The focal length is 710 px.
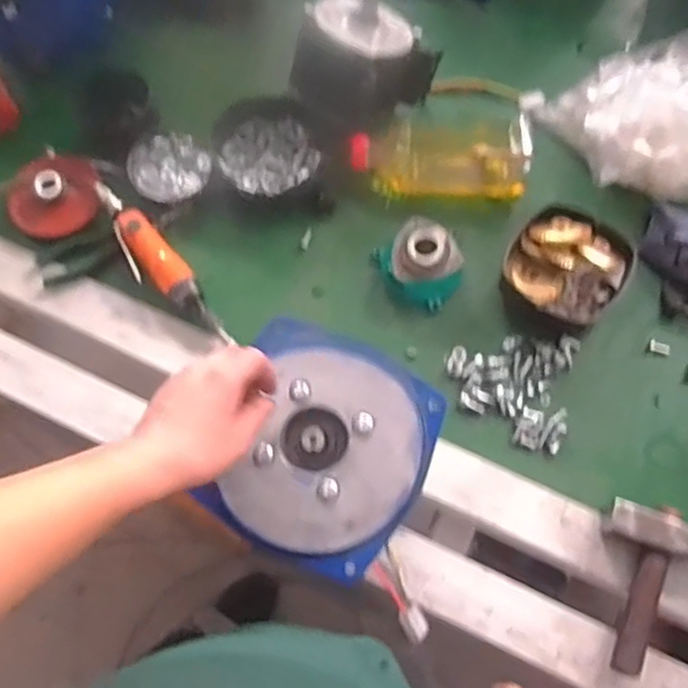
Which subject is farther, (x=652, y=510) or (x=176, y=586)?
(x=176, y=586)

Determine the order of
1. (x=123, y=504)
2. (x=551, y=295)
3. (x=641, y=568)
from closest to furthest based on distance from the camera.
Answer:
1. (x=123, y=504)
2. (x=641, y=568)
3. (x=551, y=295)

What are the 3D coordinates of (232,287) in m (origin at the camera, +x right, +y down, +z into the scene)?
(-0.140, -0.071, 0.885)

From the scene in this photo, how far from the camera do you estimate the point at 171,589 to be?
4.749ft

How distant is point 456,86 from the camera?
0.94 meters

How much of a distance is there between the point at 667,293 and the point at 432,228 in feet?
0.94

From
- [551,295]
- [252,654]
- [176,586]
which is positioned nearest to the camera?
[252,654]

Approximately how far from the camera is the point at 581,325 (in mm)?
804

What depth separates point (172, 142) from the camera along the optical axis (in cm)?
91.0

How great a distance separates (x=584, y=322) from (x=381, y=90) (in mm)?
359

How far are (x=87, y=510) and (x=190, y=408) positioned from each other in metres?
0.10

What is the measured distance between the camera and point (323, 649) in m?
0.46

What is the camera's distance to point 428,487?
0.77 m

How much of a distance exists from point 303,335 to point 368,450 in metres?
0.12

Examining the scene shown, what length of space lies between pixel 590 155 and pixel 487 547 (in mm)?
737

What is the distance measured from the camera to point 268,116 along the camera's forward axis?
0.91m

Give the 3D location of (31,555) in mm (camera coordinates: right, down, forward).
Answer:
(-193, 131, 438)

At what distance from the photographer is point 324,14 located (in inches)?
32.66

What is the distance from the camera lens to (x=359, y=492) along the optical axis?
61.2 centimetres

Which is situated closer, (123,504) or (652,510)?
(123,504)

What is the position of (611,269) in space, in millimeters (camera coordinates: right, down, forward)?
(303, -84, 803)

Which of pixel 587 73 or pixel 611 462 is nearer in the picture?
pixel 611 462

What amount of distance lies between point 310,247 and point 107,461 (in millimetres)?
452
